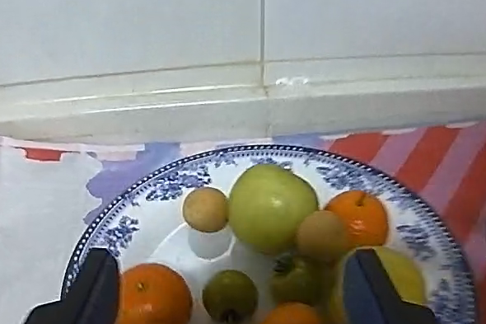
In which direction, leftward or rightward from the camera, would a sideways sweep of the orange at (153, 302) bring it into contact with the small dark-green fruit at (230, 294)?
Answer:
rightward
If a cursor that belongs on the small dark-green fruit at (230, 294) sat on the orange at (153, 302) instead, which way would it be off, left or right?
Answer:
left
